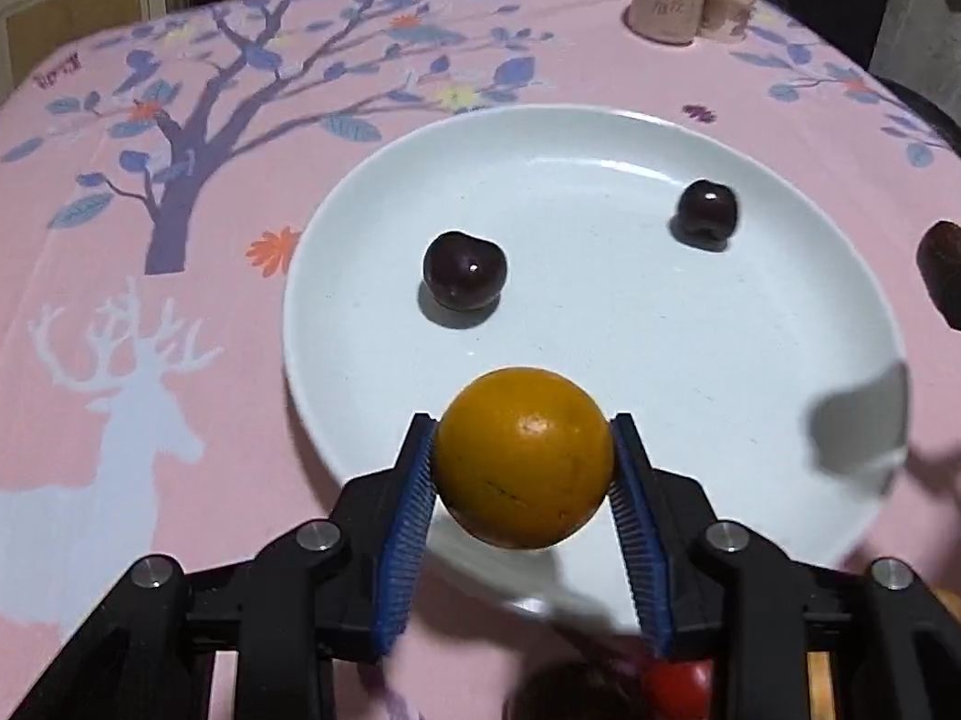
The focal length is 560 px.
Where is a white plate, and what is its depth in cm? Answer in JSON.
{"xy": [754, 360], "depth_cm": 23.0}
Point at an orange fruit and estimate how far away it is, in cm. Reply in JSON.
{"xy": [526, 451], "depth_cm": 10.0}
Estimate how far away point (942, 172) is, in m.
0.37
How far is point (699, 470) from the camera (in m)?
0.19
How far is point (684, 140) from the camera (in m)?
0.29
